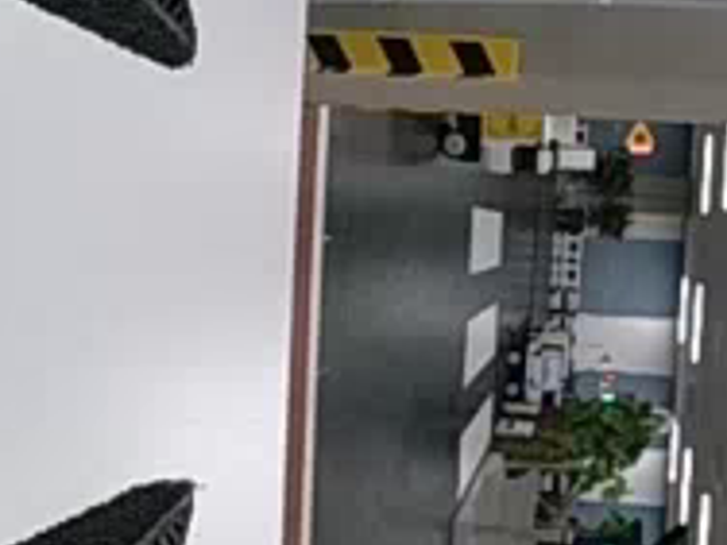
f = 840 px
What's the range from the camera to the spot at (322, 9)? 2.21m
quick check: the spot at (94, 388) or the spot at (462, 48) closer to cam? the spot at (94, 388)
How far from the spot at (462, 48) is the spot at (75, 233)? 1.84m
So how far away from us is the spot at (701, 67) in this picture? 1.95m
